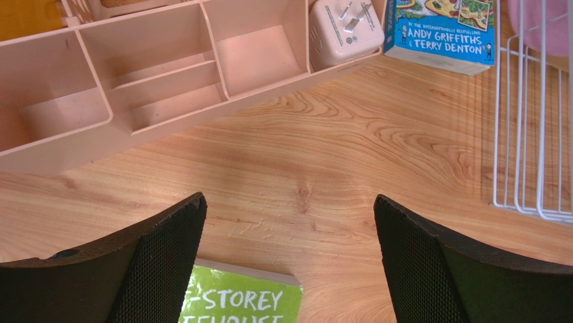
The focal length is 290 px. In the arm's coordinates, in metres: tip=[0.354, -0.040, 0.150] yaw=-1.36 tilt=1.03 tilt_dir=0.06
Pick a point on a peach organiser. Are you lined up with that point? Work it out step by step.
Peach organiser: at (134, 87)
Spot straight below the gripper: (254, 202)
Error right in the image ≈ -0.099 m
Error up in the image ≈ 0.084 m
Image right, in the arm's axes = (cos(yaw), sin(yaw)) = (cos(-1.36), sin(-1.36)) = (0.209, -0.978)
Image up, in the arm's axes = (-sin(yaw), cos(yaw)) = (0.978, 0.209)
Move = error right × image right + error up × image up = -0.099 × (0.209, -0.978) + 0.084 × (0.978, 0.209) = (0.061, 0.114) m
Goal = tip + move = (0.354, -0.040) + (0.061, 0.114) = (0.415, 0.074) m
Length of the move = √(0.061² + 0.114²) = 0.129 m
Lined up (within 0.02 m)? 0.129 ≥ 0.02, so no
